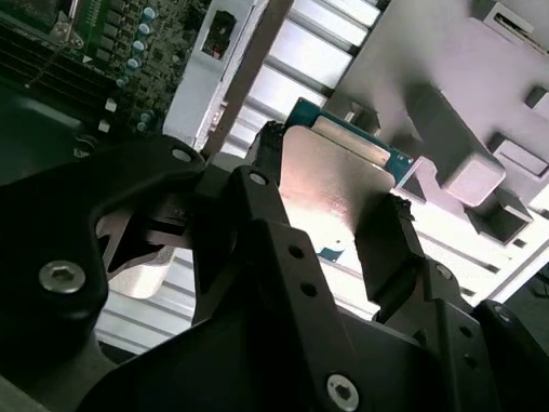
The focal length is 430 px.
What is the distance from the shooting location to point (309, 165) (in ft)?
0.468

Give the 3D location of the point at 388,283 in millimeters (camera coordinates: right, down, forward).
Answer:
(35, 24, 129)

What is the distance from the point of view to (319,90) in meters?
0.366

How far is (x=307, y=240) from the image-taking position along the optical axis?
0.092 metres

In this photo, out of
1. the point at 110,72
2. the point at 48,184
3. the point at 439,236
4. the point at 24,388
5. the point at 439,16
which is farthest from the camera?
the point at 439,236

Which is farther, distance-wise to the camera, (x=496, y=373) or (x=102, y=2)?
(x=102, y=2)

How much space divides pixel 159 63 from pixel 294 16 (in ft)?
0.368

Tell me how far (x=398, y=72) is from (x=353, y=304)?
0.874ft

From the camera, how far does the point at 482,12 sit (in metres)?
0.306

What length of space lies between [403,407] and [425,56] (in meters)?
0.323

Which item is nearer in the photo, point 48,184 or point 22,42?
point 48,184

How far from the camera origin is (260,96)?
0.372 metres

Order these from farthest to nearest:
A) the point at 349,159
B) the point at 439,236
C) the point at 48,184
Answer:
the point at 439,236 → the point at 349,159 → the point at 48,184

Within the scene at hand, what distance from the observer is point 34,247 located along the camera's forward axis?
6.8cm

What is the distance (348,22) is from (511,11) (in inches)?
4.60

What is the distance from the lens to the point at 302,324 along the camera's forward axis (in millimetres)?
69

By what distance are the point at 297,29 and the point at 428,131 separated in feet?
0.429

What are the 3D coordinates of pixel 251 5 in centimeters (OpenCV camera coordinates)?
(-0.9, -8.3, 17.8)

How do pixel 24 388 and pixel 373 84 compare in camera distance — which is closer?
pixel 24 388

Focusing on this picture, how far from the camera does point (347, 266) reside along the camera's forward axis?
0.463 metres

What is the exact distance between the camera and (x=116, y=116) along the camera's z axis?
1.175 feet

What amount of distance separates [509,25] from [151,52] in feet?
0.880

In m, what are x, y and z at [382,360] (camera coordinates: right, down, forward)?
(0.020, 0.029, 0.079)
